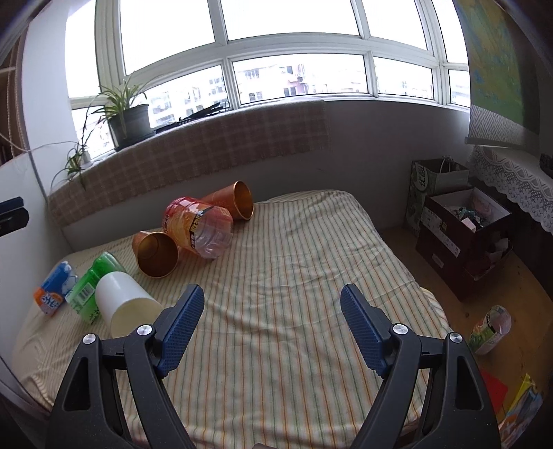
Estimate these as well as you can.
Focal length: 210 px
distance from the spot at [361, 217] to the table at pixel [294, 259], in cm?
14.3
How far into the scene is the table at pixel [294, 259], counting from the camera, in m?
0.280
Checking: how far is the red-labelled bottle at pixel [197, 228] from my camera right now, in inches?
10.6
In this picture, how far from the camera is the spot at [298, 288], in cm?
23.9
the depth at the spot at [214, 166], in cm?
47.7
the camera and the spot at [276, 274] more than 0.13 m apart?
Yes
